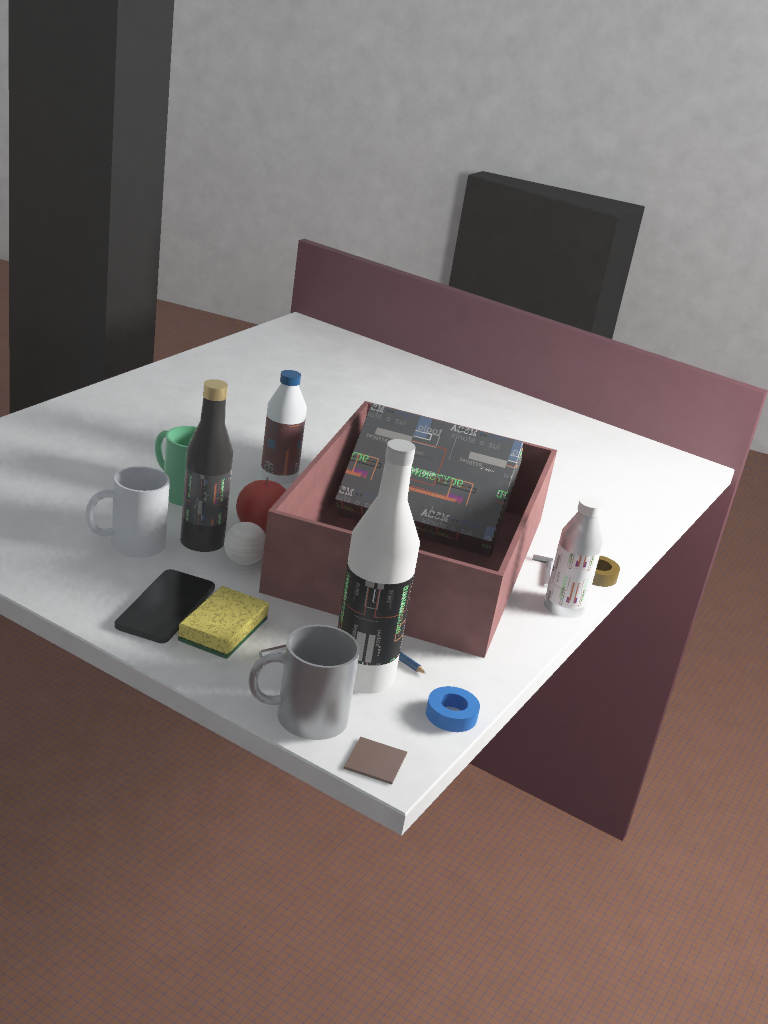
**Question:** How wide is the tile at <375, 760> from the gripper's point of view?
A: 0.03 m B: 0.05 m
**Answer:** B

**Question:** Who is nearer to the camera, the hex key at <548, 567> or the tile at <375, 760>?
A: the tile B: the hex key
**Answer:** A

